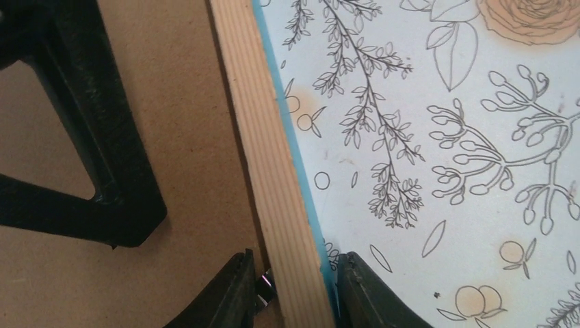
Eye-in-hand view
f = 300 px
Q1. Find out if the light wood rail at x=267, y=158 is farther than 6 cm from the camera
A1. Yep

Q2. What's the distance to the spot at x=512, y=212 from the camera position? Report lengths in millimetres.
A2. Around 94 mm

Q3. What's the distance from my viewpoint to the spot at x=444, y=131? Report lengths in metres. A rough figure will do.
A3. Around 0.10 m

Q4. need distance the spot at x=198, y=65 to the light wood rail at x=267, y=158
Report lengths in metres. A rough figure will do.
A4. Around 0.05 m

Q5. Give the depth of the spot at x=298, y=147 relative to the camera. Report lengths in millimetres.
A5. Around 110 mm

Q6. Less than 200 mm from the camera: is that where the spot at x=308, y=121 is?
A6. Yep

